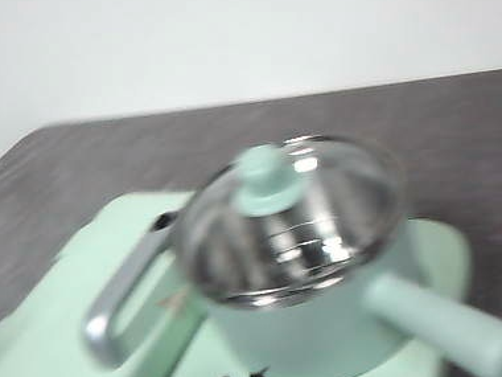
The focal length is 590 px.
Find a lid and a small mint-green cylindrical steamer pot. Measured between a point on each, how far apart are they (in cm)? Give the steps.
Lid: at (303, 209), depth ≈ 38.5 cm
Small mint-green cylindrical steamer pot: at (315, 289), depth ≈ 33.1 cm
Gap in the image plane ≈ 4.8 cm
Depth gap = 38.5 - 33.1 = 5.4 cm
Total distance = √(gap in the image plane² + depth gap²) = √(4.8² + 5.4²) = 7.2 cm
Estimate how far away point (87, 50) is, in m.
0.932
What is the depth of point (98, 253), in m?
0.547
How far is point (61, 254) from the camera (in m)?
0.574
